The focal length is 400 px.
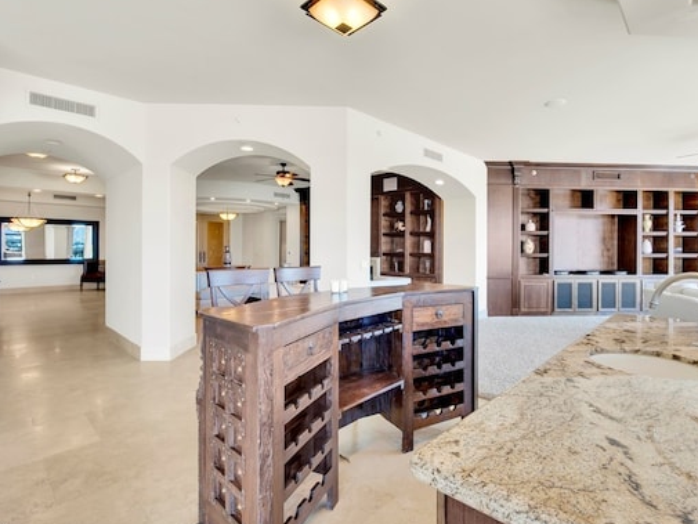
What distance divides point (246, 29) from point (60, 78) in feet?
6.94

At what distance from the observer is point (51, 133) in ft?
13.7

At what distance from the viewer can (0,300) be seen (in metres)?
9.64

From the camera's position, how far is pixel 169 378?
4.05 meters

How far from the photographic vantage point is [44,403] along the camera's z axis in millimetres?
3502

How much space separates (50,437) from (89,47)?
2.86m

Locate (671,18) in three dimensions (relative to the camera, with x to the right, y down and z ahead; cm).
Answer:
(184, -139, 213)

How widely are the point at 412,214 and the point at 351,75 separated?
15.0 ft

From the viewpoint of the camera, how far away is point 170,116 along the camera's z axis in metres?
4.41

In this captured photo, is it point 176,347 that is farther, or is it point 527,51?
point 176,347

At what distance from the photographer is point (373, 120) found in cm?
461

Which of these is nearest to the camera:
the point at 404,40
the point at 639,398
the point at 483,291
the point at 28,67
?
the point at 639,398

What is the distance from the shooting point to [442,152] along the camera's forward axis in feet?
19.3

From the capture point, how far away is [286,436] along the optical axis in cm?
181

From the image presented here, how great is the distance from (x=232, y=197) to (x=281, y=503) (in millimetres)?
8459

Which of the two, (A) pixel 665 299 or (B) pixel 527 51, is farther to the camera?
(A) pixel 665 299

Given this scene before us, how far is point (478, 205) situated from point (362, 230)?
327cm

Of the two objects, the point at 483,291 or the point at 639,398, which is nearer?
the point at 639,398

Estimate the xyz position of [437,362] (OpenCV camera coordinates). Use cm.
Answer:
(62, 69, 274)

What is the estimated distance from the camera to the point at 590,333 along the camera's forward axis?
5.97 feet

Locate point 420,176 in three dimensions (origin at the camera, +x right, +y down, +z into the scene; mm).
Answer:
(1144, -1347, 6171)

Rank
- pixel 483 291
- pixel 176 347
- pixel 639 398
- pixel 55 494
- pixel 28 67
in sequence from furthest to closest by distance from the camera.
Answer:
pixel 483 291, pixel 176 347, pixel 28 67, pixel 55 494, pixel 639 398

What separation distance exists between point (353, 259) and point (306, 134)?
145cm
